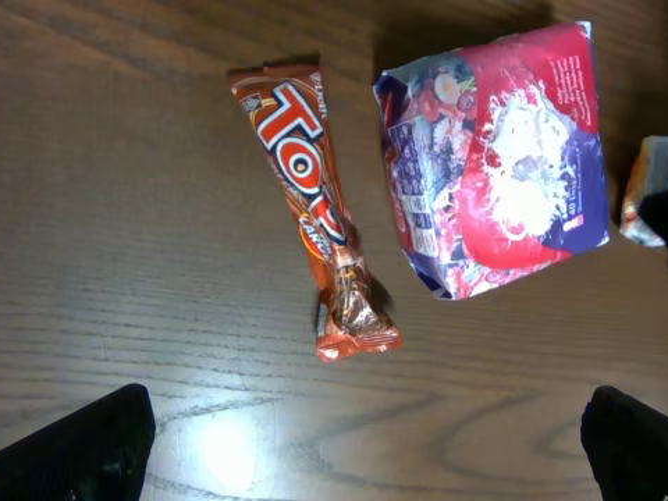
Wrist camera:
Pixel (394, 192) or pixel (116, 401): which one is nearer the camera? Pixel (116, 401).
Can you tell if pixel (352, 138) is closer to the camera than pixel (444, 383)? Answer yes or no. Yes.
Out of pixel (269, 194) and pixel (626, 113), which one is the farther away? Pixel (626, 113).
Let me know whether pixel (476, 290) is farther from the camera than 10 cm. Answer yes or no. Yes.
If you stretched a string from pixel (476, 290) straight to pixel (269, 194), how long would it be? 13.1 cm.
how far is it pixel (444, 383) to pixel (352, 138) 18.1 cm.
